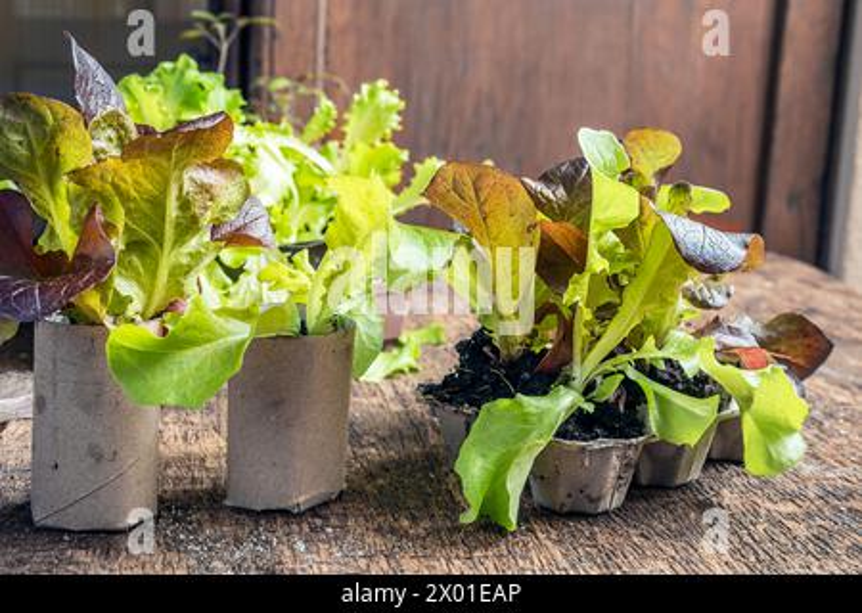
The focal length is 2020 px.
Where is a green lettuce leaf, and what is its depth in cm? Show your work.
Pixel: (167, 209)
Edges: (131, 317), (202, 119)
Size in the image = sqrt((202 - 131)^2 + (317 - 119)^2) = 210 px
True size: about 8.2 cm
Distance from the camera = focal length * true size / size in the image = 2020 * 8.2 / 210 = 78.9 cm
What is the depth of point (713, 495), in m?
0.89
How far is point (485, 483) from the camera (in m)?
0.79
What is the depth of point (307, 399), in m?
0.82
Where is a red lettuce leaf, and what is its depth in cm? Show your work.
Pixel: (772, 343)
Edges: (698, 334), (832, 349)
Size in the image = sqrt((832 - 698)^2 + (349 - 334)^2) = 135 px
True size: about 6.2 cm
Distance from the camera = focal length * true size / size in the image = 2020 * 6.2 / 135 = 92.8 cm
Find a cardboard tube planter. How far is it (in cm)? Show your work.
Pixel: (89, 437)
Edges: (62, 324), (108, 529)
Size in the image = sqrt((108 - 62)^2 + (529 - 324)^2) = 210 px
True size: about 8.2 cm
Distance from the camera = focal length * true size / size in the image = 2020 * 8.2 / 210 = 78.9 cm
